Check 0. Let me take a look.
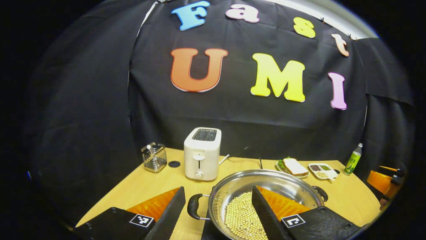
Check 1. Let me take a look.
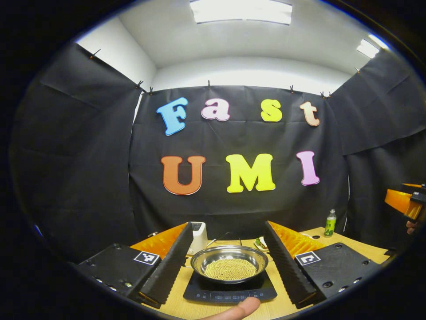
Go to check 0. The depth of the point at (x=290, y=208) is 6.9 centimetres.
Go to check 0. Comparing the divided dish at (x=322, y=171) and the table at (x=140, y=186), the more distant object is the divided dish.
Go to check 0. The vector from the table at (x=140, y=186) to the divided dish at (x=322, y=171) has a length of 78.3 centimetres.
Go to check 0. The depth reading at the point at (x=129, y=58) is 60.2 centimetres.
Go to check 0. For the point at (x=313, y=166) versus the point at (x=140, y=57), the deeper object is the point at (x=140, y=57).
